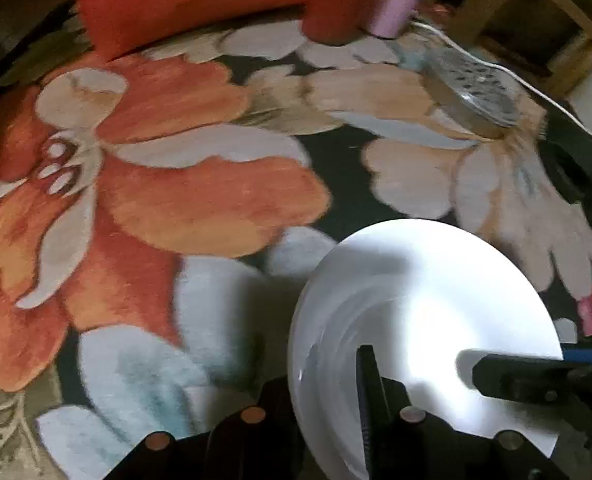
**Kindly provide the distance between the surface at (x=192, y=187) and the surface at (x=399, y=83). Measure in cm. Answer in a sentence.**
The distance from the surface at (x=192, y=187) to the surface at (x=399, y=83) is 25.3 cm.

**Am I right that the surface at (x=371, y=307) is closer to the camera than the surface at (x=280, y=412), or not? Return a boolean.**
false

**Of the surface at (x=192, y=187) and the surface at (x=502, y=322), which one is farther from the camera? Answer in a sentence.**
From the camera's viewpoint, the farther of the surface at (x=502, y=322) and the surface at (x=192, y=187) is the surface at (x=192, y=187).

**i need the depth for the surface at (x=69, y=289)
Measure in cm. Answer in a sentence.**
The surface at (x=69, y=289) sits 16.6 cm from the camera.

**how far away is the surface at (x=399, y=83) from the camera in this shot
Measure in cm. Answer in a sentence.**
The range from the camera to the surface at (x=399, y=83) is 31.6 cm.

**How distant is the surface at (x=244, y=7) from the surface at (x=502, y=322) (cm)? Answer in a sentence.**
The segment joining the surface at (x=502, y=322) and the surface at (x=244, y=7) has a length of 36.8 cm.

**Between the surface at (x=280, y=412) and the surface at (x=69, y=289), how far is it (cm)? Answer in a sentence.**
From the surface at (x=69, y=289) to the surface at (x=280, y=412) it is 16.7 cm.

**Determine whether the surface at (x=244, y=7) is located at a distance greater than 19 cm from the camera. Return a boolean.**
true

